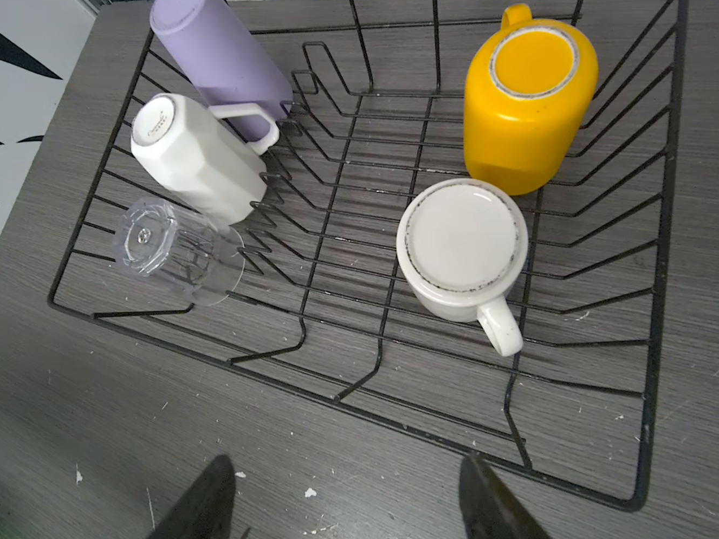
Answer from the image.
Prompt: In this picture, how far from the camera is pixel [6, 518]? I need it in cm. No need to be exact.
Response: 41 cm

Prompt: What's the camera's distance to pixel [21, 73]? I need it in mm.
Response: 550 mm

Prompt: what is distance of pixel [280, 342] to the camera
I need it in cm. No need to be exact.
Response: 36 cm

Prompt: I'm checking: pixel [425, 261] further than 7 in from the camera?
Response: Yes

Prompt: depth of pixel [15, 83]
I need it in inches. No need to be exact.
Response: 21 in

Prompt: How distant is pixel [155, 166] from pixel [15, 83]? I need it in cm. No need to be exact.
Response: 48 cm

